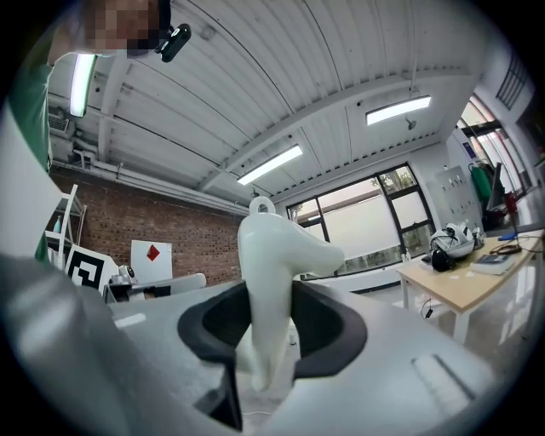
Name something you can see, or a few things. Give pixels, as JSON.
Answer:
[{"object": "white soap dish", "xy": [271, 255]}]

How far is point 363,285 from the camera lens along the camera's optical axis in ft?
7.388

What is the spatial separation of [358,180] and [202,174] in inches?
141.85

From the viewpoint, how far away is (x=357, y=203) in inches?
112.00

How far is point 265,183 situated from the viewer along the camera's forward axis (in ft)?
9.938

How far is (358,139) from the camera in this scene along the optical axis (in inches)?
77.42

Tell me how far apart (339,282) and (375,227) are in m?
1.516

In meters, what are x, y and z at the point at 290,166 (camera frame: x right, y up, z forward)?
(0.309, 1.096, 2.576)

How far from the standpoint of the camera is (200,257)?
230.1 centimetres

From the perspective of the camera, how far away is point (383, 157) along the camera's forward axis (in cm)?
226.6

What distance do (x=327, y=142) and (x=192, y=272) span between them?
136.55 inches

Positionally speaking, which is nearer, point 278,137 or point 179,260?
point 278,137

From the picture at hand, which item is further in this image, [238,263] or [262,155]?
[238,263]

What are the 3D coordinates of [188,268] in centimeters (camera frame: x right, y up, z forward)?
(-163.0, -93.6, 202.9)

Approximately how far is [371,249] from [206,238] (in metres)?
3.715

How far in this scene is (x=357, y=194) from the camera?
2879mm

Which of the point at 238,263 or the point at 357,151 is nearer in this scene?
the point at 357,151

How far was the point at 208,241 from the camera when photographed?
2.566 metres
